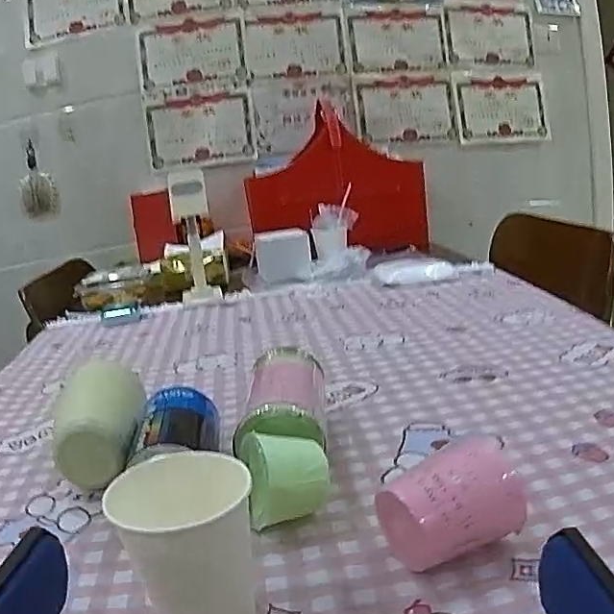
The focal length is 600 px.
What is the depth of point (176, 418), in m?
0.41
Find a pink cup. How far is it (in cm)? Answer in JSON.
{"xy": [454, 503], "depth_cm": 30.7}
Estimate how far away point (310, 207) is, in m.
1.30
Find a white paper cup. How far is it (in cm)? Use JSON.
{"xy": [160, 538], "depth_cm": 24.8}
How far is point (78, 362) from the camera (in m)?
0.78
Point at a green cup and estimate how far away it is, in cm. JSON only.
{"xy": [289, 469], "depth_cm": 36.6}
